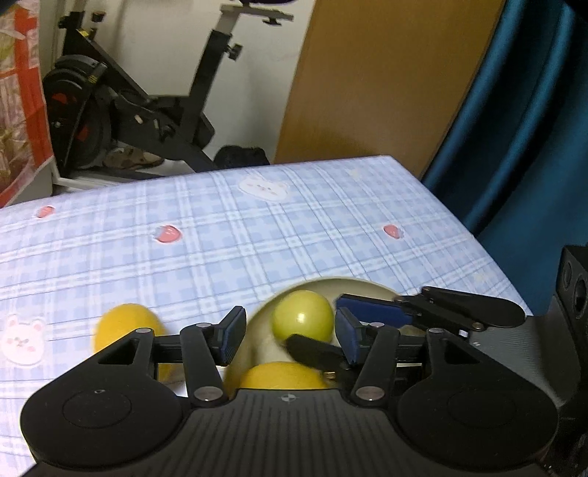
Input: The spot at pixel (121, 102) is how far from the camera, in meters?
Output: 0.547
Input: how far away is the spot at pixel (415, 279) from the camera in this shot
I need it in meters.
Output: 0.288
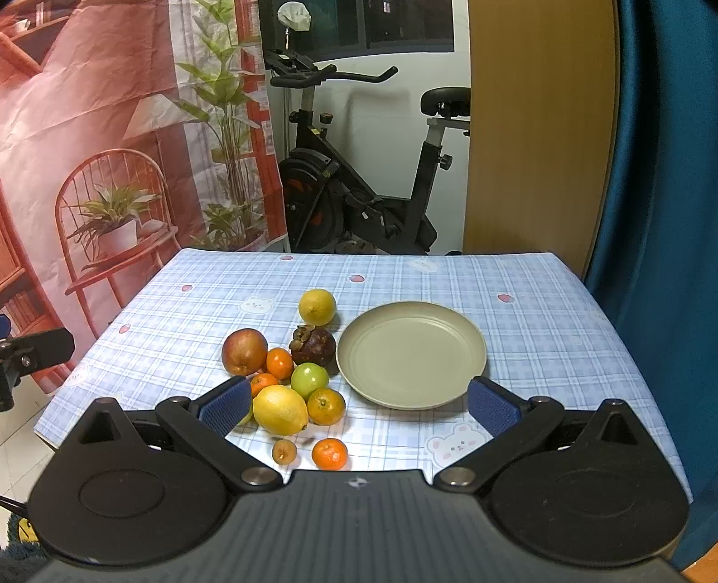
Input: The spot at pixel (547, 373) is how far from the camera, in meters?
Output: 0.407
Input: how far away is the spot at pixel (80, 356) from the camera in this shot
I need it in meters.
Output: 0.833
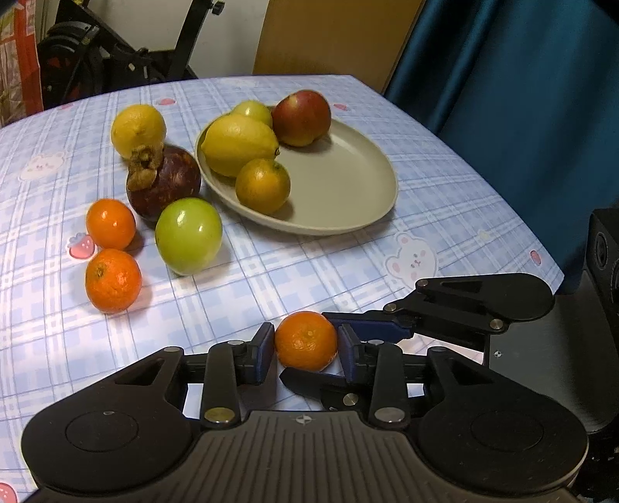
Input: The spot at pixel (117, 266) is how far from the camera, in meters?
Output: 0.140
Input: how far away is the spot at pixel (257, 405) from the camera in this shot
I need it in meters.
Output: 0.148
